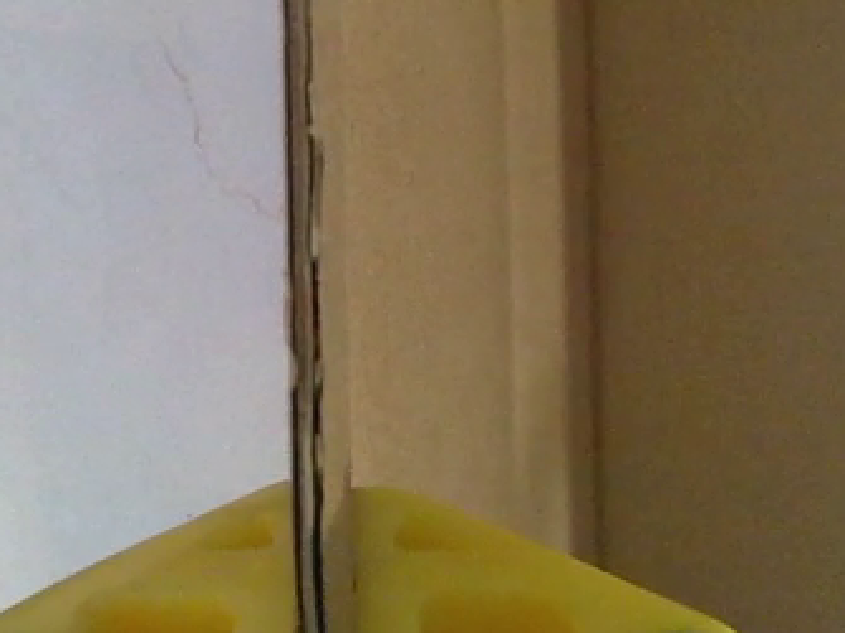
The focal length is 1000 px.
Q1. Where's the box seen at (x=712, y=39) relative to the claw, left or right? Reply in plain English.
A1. Relative to my fingers, the box seen at (x=712, y=39) is on my right.

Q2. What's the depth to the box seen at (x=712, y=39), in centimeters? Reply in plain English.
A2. The box seen at (x=712, y=39) sits 27.0 cm from the camera.

